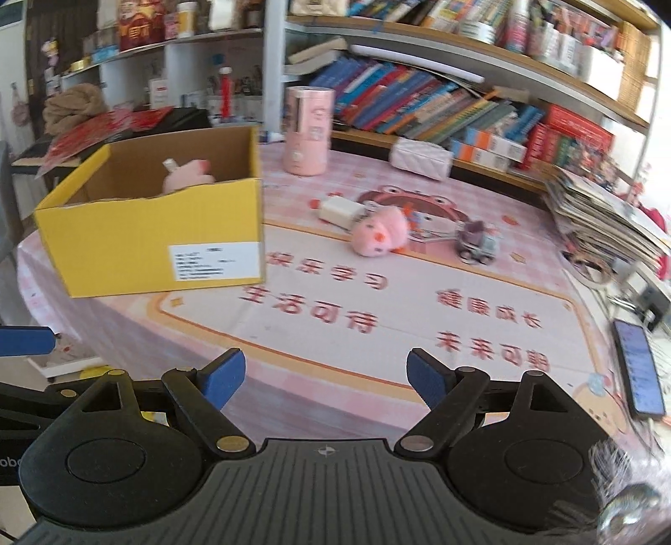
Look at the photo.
**Compare the depth of point (405, 353) and point (437, 502). Which is farther?**
point (405, 353)

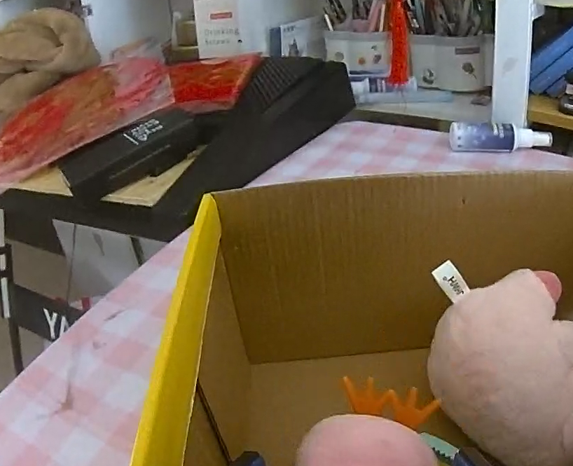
**Compare the depth of point (63, 228) and point (249, 272). Which is farther?**
point (63, 228)

